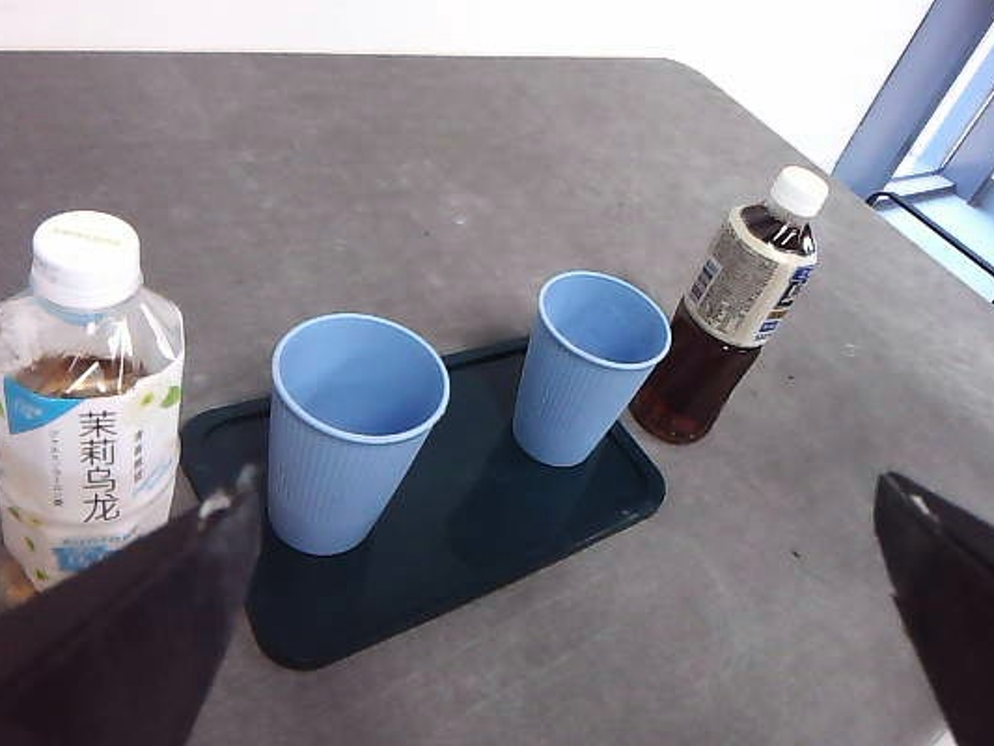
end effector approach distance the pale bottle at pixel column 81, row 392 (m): 0.144
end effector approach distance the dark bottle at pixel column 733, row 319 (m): 0.404
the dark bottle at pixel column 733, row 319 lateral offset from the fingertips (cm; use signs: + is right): 10.5
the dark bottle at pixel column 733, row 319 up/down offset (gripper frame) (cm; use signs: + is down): 13.3
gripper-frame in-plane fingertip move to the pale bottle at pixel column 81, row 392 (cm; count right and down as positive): [-16.0, 5.4]
